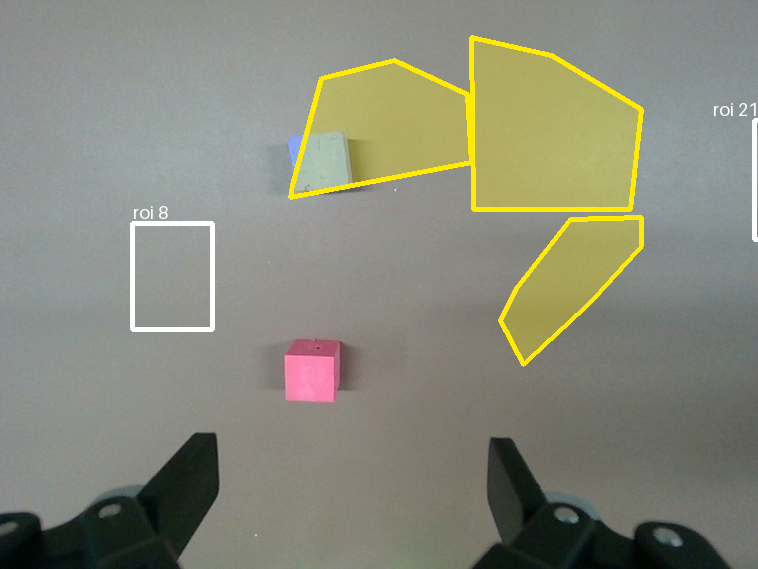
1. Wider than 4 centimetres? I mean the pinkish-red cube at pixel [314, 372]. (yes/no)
yes
